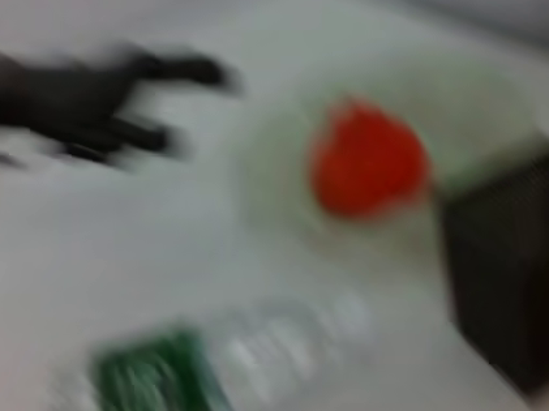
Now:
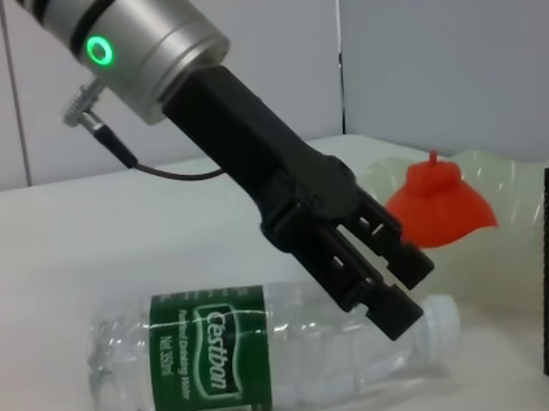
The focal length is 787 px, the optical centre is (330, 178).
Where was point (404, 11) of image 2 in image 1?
out of view
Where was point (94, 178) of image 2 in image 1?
hidden
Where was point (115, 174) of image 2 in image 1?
hidden
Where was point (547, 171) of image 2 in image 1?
[441, 201]
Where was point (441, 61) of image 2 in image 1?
out of view
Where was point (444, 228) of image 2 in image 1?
[372, 183]
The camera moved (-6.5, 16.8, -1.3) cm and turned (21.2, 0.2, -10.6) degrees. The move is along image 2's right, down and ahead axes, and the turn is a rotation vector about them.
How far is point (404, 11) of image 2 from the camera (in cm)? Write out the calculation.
Match in image 1: out of view, so can't triangulate
Depth ≈ 91.2 cm
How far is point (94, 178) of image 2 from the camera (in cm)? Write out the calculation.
Match in image 1: hidden, so can't triangulate
Depth ≈ 89.8 cm
